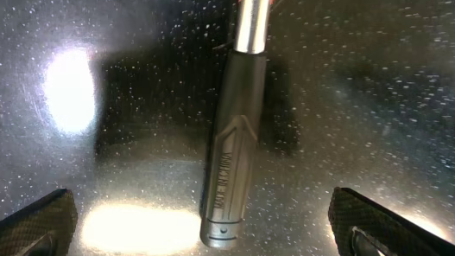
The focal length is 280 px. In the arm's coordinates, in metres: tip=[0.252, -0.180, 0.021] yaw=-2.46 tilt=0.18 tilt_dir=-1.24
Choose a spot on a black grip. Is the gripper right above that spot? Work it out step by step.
Black grip: at (230, 166)
Going straight down, the gripper lands at: (203, 184)
Error right in the picture ≈ 0.009 m
Error up in the picture ≈ 0.009 m
Picture right, in the arm's axes = (cos(yaw), sin(yaw)) = (cos(-2.46), sin(-2.46)) = (-0.777, -0.630)
Picture up, in the arm's axes = (-sin(yaw), cos(yaw)) = (0.630, -0.777)
Move = error right × picture right + error up × picture up = 0.009 × (-0.777, -0.630) + 0.009 × (0.630, -0.777) = (-0.001, -0.013) m
Goal = tip + move = (0.252, -0.180) + (-0.001, -0.013) = (0.251, -0.193) m
Length of the move = √((-0.001)² + (-0.013)²) = 0.013 m
Lined up (within 0.02 m)? 0.013 < 0.02, so yes
